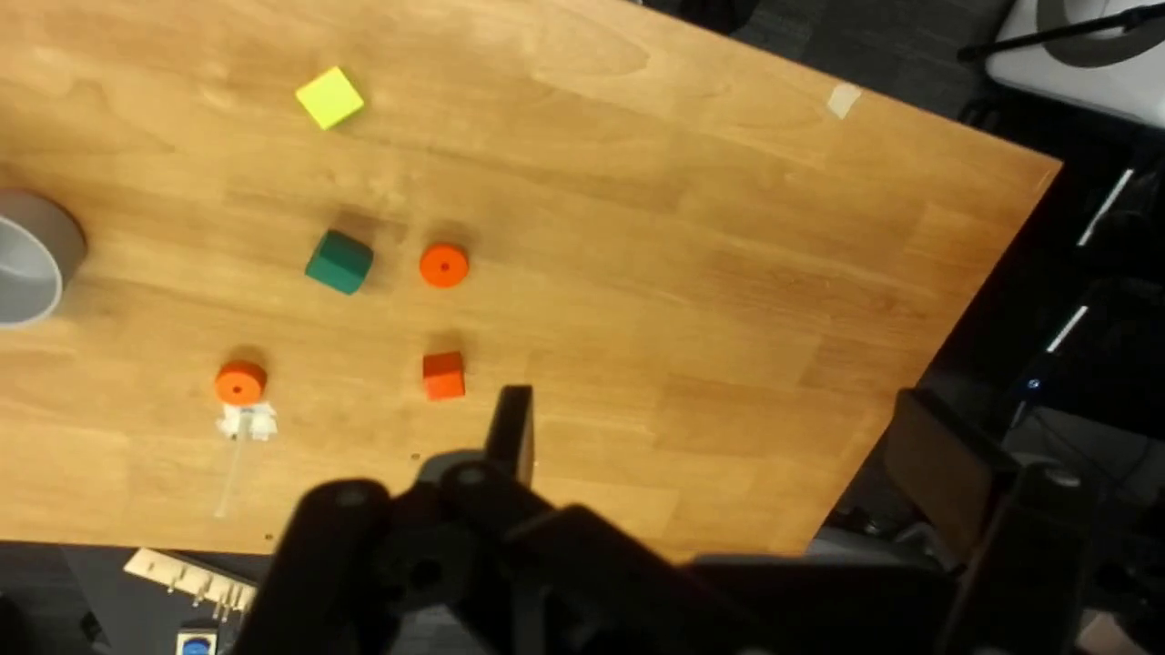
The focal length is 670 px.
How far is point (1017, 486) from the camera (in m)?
0.11
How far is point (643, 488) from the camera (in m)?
0.74
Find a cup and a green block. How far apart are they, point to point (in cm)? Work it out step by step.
Cup: at (42, 237), depth ≈ 43.4 cm
Green block: at (341, 257), depth ≈ 50.0 cm
Offset across the image ≈ 17.0 cm
Depth offset = 50.0 − 43.4 = 6.6 cm
Straight-line distance = √(offset across the image² + depth offset²) = √(17.0² + 6.6²) = 18.2 cm
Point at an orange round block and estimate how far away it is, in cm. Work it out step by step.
Position in the image: (240, 380)
Edge pixels: (235, 405), (244, 361)
Apparent size = √((244 − 235)² + (405 − 361)²) = 45 px
Real size ≈ 3.9 cm
Depth = focal length × real size / apparent size = 670 × 3.9 / 45 = 58.1 cm
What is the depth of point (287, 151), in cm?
48.6
